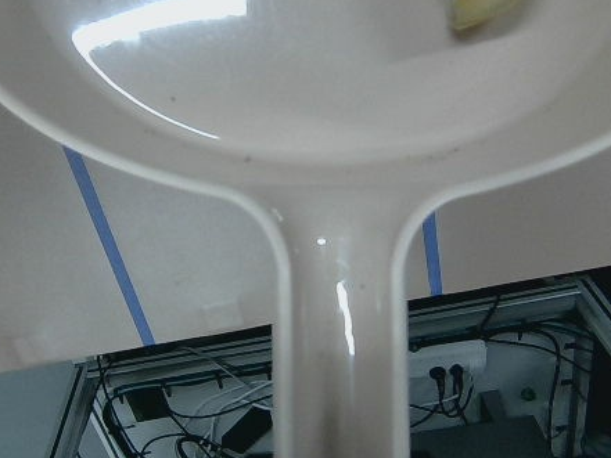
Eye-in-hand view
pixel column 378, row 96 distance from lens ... 205 millimetres
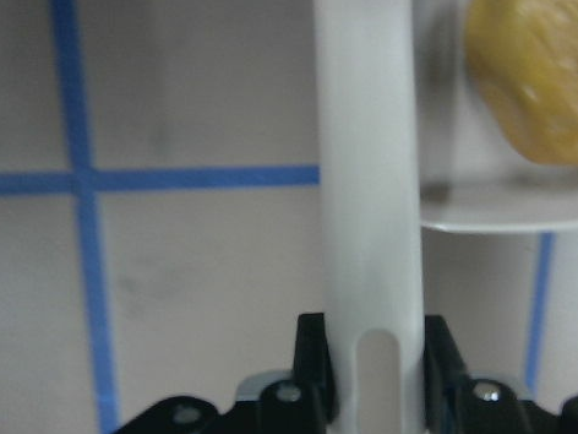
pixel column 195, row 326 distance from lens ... 286 millimetres
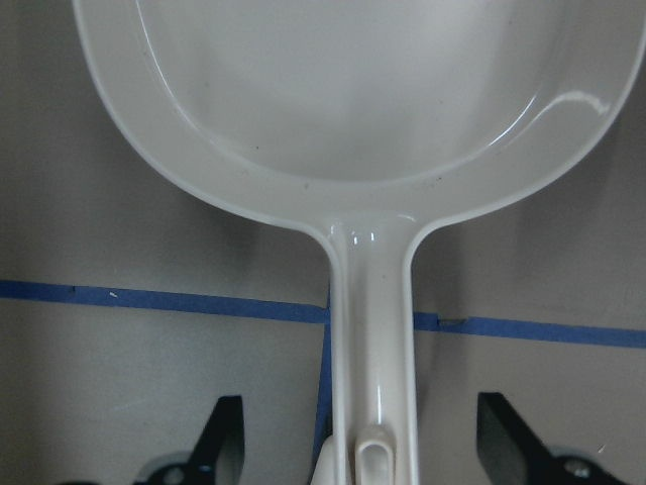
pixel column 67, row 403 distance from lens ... 258 millimetres
